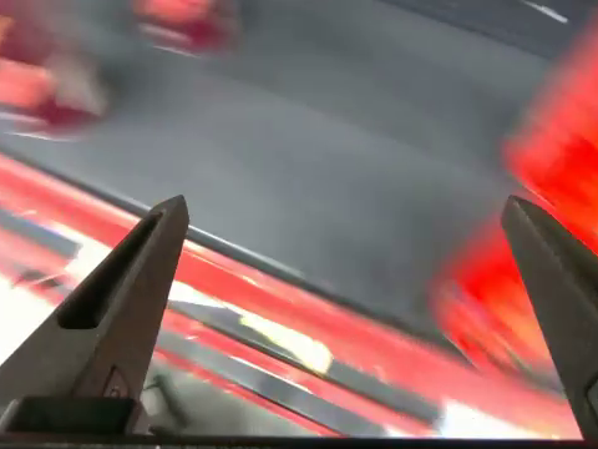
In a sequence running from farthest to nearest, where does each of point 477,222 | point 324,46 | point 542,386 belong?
point 324,46, point 477,222, point 542,386

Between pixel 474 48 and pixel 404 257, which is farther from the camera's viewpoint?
pixel 474 48

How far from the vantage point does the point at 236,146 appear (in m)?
0.294

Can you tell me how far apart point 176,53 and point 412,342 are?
284 millimetres

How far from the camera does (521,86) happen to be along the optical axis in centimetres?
35.3

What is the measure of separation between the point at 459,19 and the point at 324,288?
0.285 metres

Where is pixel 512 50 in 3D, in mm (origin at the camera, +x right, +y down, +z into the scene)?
(197, -160, 369)

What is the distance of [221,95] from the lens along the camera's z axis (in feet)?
1.037

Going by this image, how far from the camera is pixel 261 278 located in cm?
25.0

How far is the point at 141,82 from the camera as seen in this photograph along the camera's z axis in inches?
12.49

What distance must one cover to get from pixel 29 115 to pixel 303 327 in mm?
245

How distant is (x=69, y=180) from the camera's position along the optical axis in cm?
27.4

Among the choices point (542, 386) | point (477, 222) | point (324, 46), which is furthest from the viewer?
point (324, 46)

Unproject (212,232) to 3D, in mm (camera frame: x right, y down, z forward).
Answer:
(-54, 6, 260)

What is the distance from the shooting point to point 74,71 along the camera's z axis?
1.048 ft

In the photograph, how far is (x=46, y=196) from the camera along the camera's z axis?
0.895 ft

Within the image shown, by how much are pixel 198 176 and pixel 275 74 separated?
11.4cm

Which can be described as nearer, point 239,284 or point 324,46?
point 239,284

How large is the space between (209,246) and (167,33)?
20.2 cm

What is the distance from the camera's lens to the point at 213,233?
260 millimetres

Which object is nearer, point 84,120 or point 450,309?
point 450,309

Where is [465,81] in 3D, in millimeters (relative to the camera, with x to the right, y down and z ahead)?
(144, -123, 349)

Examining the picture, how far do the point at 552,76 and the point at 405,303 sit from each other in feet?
0.893
